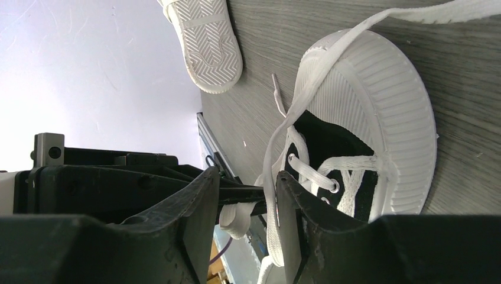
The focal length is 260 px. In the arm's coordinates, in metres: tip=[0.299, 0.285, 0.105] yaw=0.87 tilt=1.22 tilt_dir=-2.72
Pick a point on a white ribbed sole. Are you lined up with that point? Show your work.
White ribbed sole: pixel (371, 100)
Going straight down, the gripper lands at: (246, 171)
Error right in the image ≈ 0.029 m
Error up in the image ≈ 0.045 m
Image right, in the arm's axes = (cos(yaw), sin(yaw)) = (cos(0.87), sin(0.87)) = (0.645, 0.764)
Image up, in the arm's axes = (-sin(yaw), cos(yaw)) = (-0.764, 0.645)
Move = error right * image right + error up * image up = 0.029 * (0.645, 0.764) + 0.045 * (-0.764, 0.645) = (-0.016, 0.051) m
New position = tip + move = (0.299, 0.285) + (-0.016, 0.051) = (0.283, 0.336) m
Distance to move = sqrt((-0.016)^2 + 0.051^2) = 0.053 m
Lined up (within 0.02 m)? 0.053 >= 0.02, so no
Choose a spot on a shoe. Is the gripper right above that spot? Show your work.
Shoe: pixel (199, 17)
Going straight down, the gripper lands at: (246, 171)
Error right in the image ≈ -0.267 m
Error up in the image ≈ 0.079 m
Image right, in the arm's axes = (cos(yaw), sin(yaw)) = (cos(0.87), sin(0.87)) = (0.645, 0.764)
Image up, in the arm's axes = (-sin(yaw), cos(yaw)) = (-0.764, 0.645)
Move = error right * image right + error up * image up = -0.267 * (0.645, 0.764) + 0.079 * (-0.764, 0.645) = (-0.233, -0.153) m
New position = tip + move = (0.299, 0.285) + (-0.233, -0.153) = (0.066, 0.132) m
Distance to move = sqrt((-0.233)^2 + (-0.153)^2) = 0.279 m
Lined up (within 0.02 m)? 0.279 >= 0.02, so no
